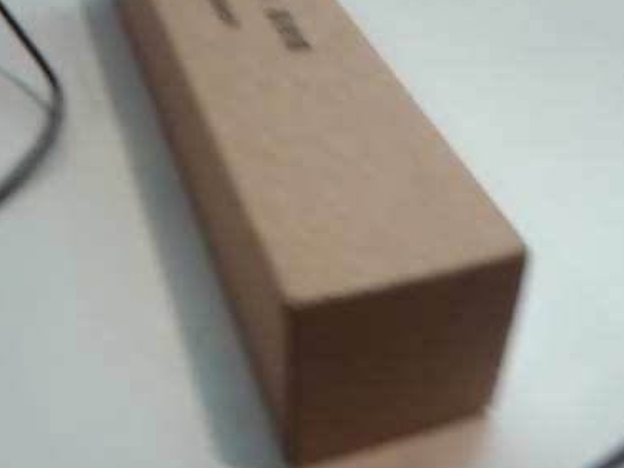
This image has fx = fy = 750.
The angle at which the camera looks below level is 44 degrees.
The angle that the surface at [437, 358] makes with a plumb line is 4 degrees.
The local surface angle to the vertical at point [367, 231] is 89 degrees.
